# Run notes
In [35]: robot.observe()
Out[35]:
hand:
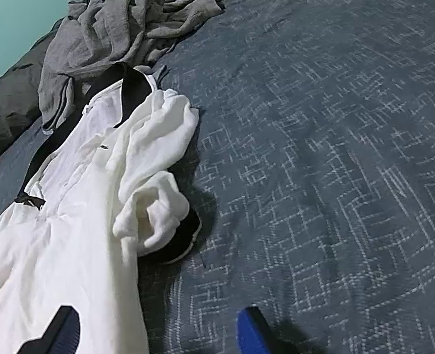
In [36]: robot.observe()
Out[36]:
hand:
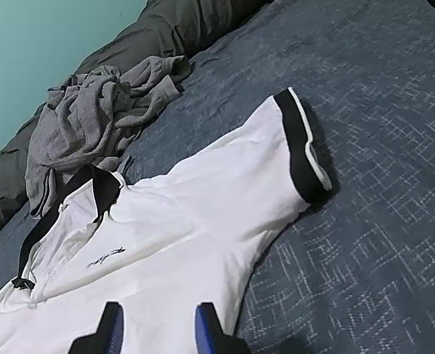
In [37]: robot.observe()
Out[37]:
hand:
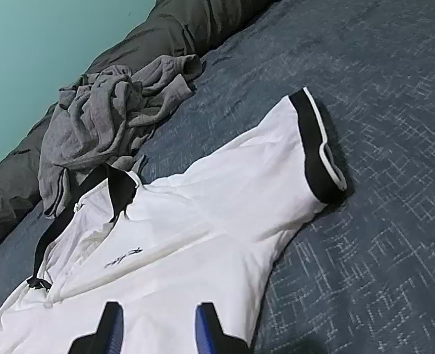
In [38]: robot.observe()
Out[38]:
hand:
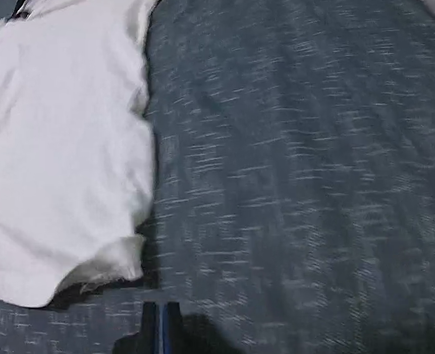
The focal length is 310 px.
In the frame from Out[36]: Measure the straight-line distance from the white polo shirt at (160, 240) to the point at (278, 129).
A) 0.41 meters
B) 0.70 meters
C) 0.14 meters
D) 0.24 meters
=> C) 0.14 meters
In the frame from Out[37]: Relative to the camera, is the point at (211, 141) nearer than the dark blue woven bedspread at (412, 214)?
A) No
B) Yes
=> A) No
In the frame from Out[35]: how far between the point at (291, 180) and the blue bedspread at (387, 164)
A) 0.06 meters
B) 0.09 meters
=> A) 0.06 meters
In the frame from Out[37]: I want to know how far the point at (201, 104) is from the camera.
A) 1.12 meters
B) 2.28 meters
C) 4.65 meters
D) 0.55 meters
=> D) 0.55 meters
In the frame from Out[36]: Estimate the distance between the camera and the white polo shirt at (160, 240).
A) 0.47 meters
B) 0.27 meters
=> B) 0.27 meters
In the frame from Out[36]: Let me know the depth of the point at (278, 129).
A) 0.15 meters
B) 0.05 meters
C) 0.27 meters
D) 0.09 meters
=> C) 0.27 meters
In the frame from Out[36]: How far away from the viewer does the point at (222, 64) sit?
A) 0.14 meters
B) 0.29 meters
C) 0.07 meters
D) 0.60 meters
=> D) 0.60 meters
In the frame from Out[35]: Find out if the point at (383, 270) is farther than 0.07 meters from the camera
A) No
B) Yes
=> B) Yes
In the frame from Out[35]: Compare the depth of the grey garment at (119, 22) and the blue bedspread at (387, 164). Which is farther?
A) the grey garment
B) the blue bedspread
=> A) the grey garment
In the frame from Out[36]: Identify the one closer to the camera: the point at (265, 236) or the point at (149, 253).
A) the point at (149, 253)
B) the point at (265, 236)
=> B) the point at (265, 236)
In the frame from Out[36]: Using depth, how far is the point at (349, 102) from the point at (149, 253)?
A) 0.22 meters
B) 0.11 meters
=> A) 0.22 meters
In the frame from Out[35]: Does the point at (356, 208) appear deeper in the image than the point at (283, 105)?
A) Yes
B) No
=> B) No
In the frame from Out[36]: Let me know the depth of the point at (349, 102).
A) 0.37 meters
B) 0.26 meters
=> B) 0.26 meters
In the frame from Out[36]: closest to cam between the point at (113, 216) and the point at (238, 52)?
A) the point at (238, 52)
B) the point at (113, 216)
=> B) the point at (113, 216)
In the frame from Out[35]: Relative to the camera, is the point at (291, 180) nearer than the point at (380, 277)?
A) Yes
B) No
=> B) No
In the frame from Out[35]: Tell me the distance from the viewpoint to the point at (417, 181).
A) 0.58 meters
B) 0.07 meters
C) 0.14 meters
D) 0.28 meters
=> C) 0.14 meters
